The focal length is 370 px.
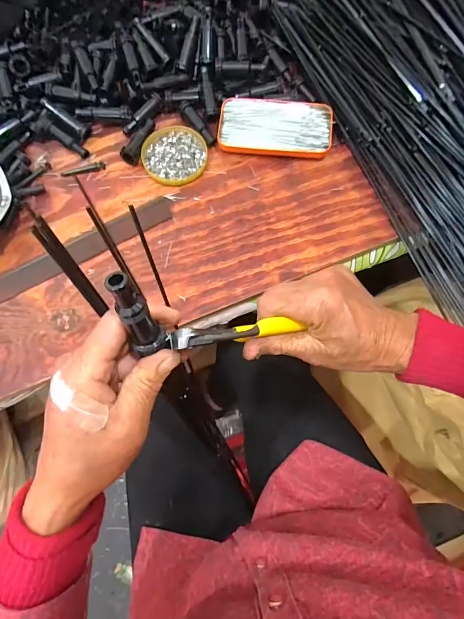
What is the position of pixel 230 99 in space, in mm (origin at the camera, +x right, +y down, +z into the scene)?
(-2, -279, 492)

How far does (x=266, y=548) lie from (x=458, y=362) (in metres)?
0.239

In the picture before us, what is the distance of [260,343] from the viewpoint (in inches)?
10.98

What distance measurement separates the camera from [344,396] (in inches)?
29.51

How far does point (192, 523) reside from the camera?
498 mm

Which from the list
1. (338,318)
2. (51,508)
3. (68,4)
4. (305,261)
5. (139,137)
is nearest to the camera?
(51,508)

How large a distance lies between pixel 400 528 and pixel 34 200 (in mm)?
586

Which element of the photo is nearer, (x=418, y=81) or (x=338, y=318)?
(x=338, y=318)

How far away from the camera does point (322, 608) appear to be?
0.771ft

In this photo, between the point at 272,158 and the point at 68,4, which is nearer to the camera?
the point at 272,158

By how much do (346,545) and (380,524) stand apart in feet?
0.436

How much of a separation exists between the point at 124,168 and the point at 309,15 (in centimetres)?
32.3

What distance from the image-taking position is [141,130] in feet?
1.598

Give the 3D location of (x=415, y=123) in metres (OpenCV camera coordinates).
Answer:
(0.225, -0.228, 0.452)

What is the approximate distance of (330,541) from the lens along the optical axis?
0.303 m

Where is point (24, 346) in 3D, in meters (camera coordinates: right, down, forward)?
(-0.237, 0.043, 0.422)

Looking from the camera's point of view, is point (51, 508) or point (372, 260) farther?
point (372, 260)

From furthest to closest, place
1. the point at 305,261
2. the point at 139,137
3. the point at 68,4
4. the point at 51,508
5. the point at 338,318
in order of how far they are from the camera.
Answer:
1. the point at 68,4
2. the point at 139,137
3. the point at 305,261
4. the point at 338,318
5. the point at 51,508

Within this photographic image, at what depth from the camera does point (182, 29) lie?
0.508 m

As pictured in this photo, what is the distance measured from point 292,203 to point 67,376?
34.6 centimetres

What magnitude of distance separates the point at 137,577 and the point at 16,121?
60.4 centimetres

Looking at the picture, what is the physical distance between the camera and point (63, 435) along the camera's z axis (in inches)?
8.78

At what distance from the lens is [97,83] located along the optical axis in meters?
0.493
